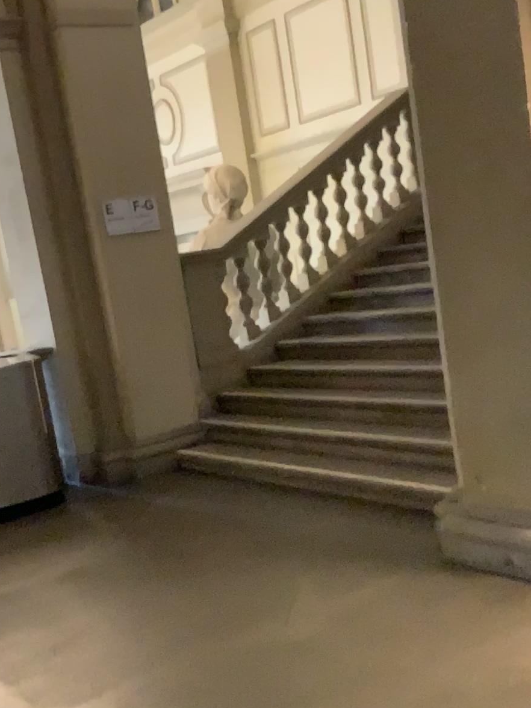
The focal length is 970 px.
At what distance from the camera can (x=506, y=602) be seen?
11.8ft

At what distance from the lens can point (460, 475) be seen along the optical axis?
410 centimetres

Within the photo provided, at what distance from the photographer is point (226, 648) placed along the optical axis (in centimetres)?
353

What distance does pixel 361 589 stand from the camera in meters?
3.94

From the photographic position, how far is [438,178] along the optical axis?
12.7 ft

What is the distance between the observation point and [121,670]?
136 inches

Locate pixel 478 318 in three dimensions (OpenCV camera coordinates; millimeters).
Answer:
(850, -141, 3864)

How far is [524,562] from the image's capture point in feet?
12.4

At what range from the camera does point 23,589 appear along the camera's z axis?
4565 millimetres

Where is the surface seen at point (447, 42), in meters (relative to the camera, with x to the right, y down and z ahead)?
(0.69, -1.17, 3.75)

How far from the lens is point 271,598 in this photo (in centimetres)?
398
